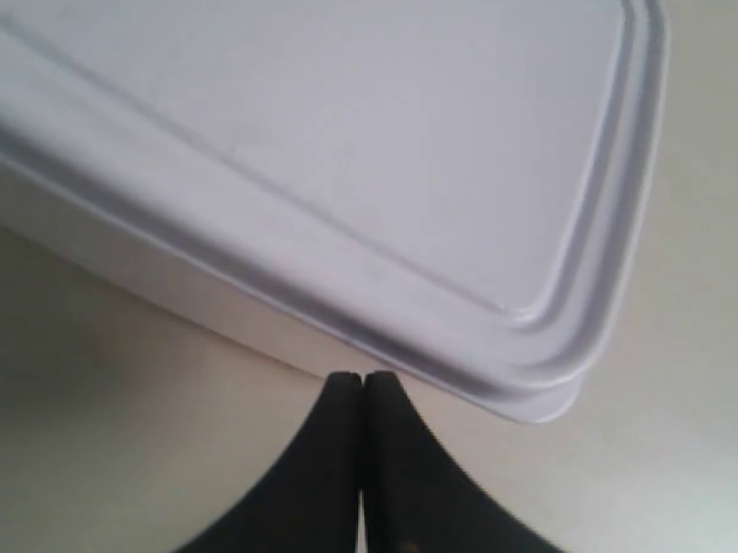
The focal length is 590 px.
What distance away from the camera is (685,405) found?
0.21m

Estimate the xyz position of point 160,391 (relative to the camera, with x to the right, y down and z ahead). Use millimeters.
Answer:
(-49, 27, 141)

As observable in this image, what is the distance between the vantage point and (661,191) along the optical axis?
23.6 centimetres

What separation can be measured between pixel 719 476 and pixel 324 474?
0.595 ft

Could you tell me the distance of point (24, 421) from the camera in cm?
12.8

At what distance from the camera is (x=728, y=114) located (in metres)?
0.27

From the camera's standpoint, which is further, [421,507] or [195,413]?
[195,413]

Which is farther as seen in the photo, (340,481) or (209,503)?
(209,503)

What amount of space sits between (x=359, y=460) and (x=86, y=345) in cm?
7.7

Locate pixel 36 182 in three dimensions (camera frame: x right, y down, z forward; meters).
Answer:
(-0.072, -0.020, 0.128)

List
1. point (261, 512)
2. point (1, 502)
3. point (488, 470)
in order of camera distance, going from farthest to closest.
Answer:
point (488, 470)
point (1, 502)
point (261, 512)

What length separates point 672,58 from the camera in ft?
0.87

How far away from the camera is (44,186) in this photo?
129 mm

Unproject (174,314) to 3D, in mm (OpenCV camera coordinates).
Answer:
(-48, 9, 146)

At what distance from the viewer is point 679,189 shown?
0.24 m

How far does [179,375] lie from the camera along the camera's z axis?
0.470 feet

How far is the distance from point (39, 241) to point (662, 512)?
0.637 ft

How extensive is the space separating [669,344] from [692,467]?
41 millimetres

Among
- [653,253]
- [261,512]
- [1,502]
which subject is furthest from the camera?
[653,253]

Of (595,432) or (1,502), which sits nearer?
(1,502)

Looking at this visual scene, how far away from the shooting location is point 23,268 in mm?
135

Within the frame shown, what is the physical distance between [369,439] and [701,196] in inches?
8.27

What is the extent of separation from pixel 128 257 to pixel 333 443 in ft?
0.25
